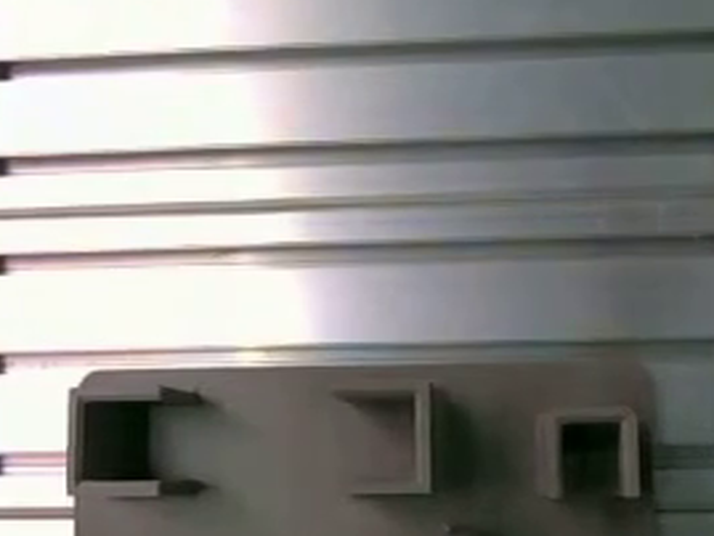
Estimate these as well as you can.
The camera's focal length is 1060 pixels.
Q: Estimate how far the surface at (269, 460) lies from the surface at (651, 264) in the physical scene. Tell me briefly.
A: I'd say 16.0 centimeters.
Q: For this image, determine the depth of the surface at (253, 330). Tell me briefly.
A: 41.0 centimeters from the camera.
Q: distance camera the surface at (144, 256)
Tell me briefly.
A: It's roughly 42.2 centimeters from the lens.
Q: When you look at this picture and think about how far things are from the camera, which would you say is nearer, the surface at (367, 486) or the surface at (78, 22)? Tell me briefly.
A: The surface at (367, 486) is the nearer one.
